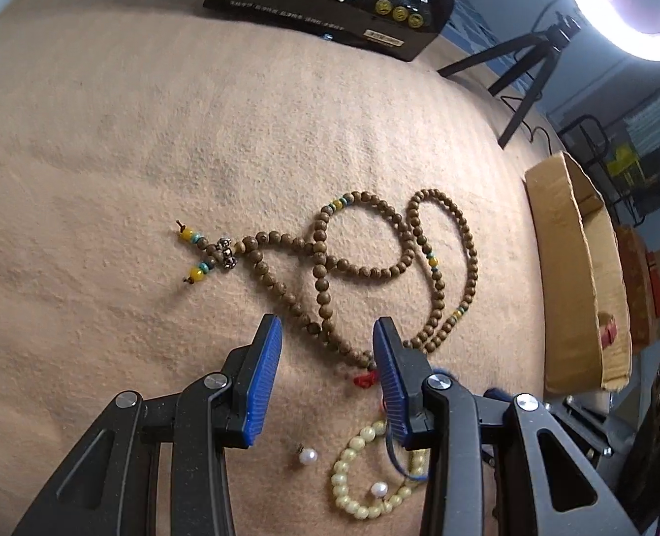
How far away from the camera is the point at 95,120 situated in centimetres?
12.2

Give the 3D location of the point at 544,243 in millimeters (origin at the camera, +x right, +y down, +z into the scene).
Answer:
(227, -22, 263)

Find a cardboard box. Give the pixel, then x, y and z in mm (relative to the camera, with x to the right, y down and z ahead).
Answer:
[565,271], at (227, 8, 227)

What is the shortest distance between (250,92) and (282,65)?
47 mm

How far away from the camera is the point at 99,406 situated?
9.5 centimetres

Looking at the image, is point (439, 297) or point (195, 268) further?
point (439, 297)

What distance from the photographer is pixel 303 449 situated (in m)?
0.127

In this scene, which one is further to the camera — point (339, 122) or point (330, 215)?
point (339, 122)

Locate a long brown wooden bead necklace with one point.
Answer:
[376,275]

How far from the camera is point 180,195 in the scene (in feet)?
0.452

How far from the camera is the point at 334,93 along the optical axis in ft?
0.681

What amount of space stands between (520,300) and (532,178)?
0.538 ft

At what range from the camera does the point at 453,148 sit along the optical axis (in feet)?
0.829

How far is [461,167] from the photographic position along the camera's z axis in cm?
24.8

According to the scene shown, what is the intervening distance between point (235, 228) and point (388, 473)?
0.159 m

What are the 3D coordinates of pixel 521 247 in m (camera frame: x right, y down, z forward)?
(0.189, -0.017, 0.255)

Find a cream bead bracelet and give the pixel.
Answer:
(349, 473)

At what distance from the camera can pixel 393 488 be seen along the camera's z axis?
13.9cm

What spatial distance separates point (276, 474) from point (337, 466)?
31 mm

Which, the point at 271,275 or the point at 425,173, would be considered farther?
the point at 425,173
